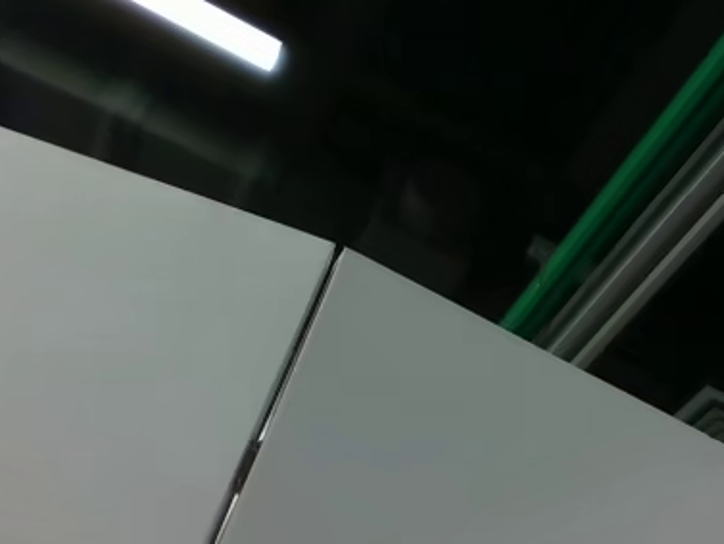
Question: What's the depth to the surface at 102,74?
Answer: It's 2.86 m away.

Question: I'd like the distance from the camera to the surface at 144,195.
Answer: Close to 0.87 m.

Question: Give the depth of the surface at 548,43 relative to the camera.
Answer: Somewhere near 2.49 m.

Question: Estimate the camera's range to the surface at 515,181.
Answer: It's about 2.74 m away.

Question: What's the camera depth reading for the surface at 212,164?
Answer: About 2.95 m.

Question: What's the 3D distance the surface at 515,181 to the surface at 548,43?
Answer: roughly 0.37 m

